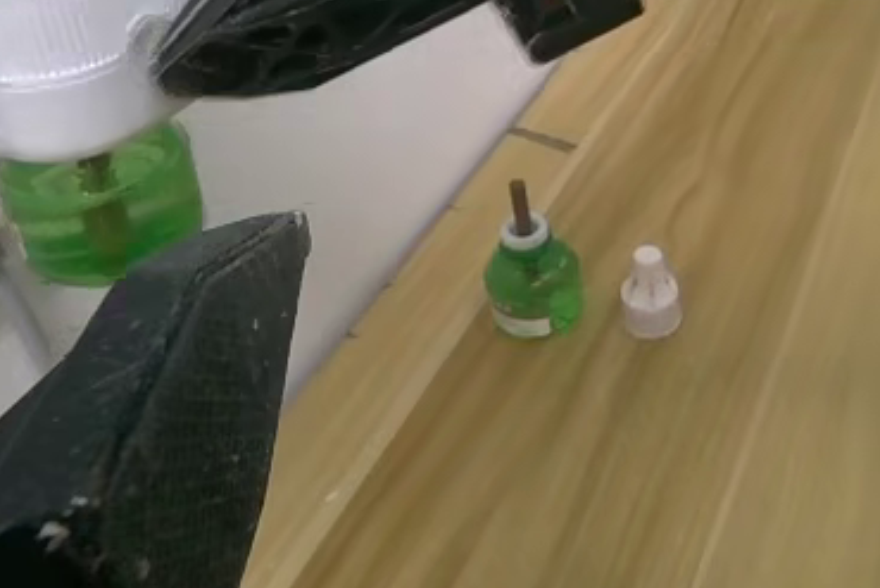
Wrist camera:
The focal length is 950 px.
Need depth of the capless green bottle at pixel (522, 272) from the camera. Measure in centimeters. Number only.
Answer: 42.2
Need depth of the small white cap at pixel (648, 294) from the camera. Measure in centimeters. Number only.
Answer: 42.2
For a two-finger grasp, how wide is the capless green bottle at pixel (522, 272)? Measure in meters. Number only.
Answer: 0.041
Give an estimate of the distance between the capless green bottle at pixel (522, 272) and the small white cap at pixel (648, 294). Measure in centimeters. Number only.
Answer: 5.7
